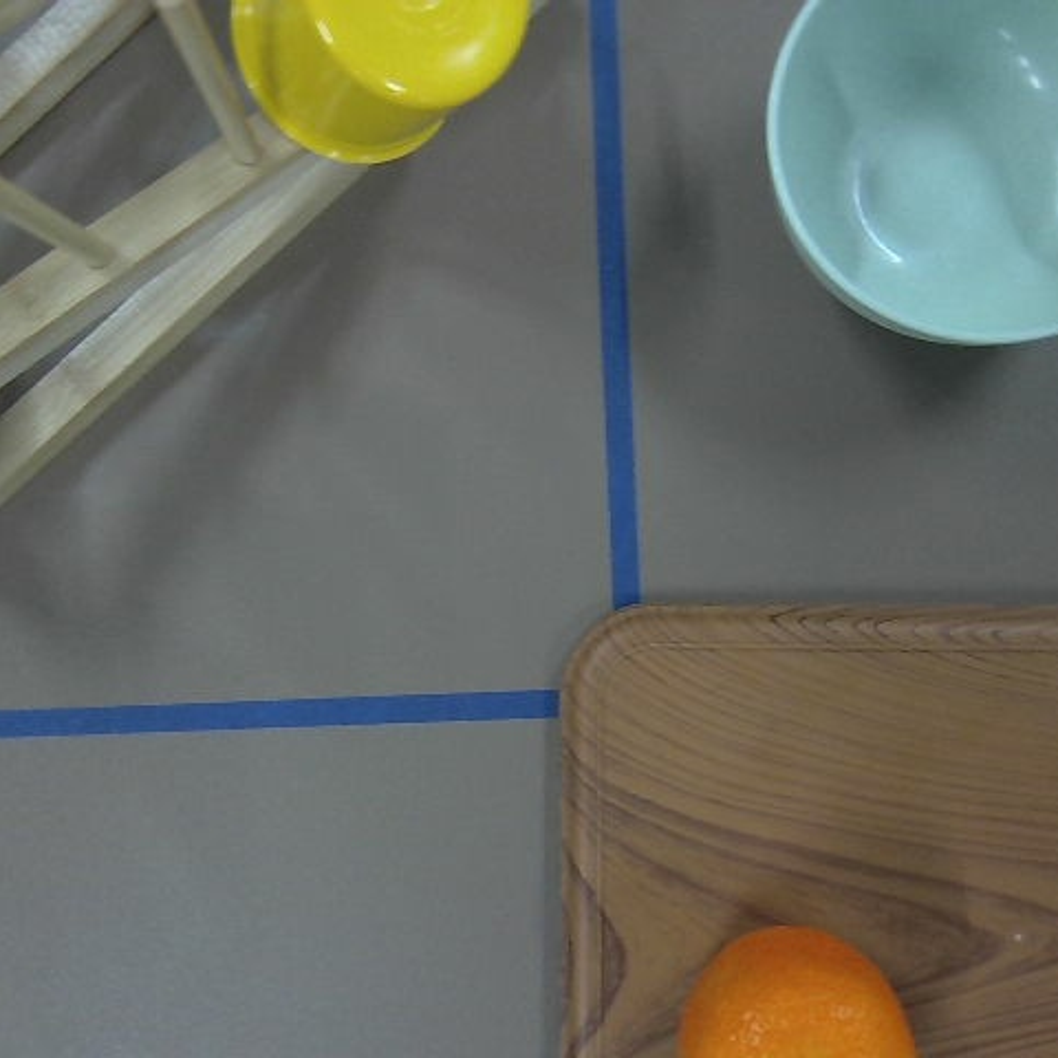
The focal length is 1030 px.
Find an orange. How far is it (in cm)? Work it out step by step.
Location: (787, 990)
Endpoints: (691, 991), (893, 991)
Size in pixels = 893 - 691 = 202 px
True size ≈ 6.1 cm
Distance = focal length · true size / size in pixels = 1030 · 6.1 / 202 = 31.1 cm
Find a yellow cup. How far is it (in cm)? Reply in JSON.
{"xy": [358, 78], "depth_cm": 27.6}
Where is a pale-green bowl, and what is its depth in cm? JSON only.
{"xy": [995, 166], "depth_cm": 36.0}
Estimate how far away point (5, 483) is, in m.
0.370
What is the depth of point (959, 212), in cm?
36.0
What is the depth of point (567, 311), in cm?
37.2
